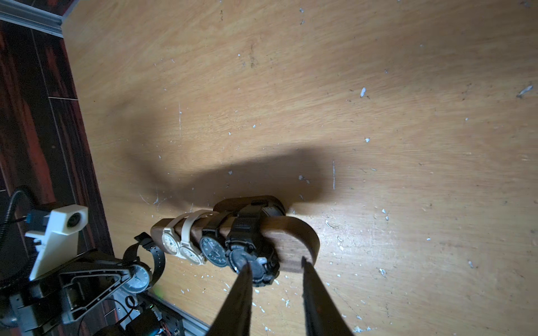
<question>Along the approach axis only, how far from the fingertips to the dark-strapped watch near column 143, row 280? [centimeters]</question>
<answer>10.5</answer>
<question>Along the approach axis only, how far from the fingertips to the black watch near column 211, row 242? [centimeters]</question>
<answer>8.4</answer>
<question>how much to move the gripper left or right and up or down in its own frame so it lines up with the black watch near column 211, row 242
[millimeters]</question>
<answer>left: 66 and down: 70</answer>
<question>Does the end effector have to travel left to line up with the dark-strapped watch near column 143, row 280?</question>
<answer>yes</answer>
